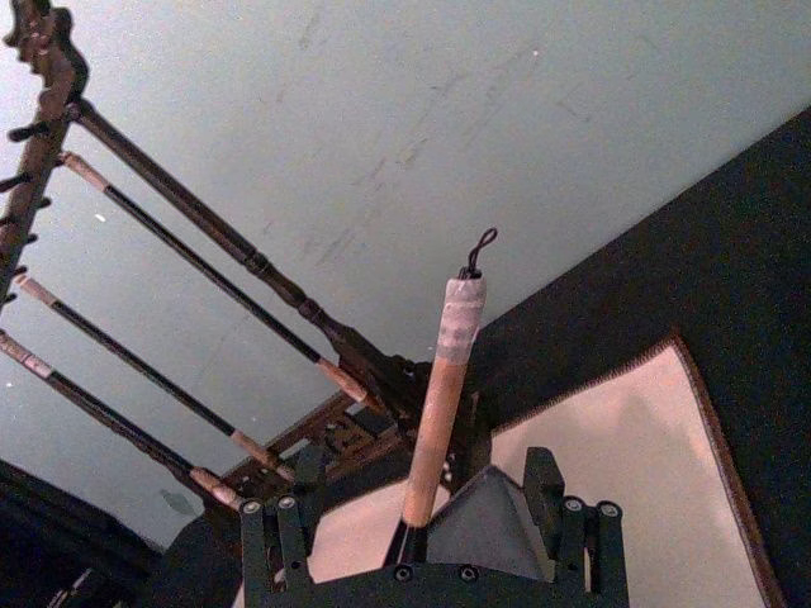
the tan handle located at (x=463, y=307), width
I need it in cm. 1.3 cm
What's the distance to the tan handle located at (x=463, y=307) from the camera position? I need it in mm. 185 mm
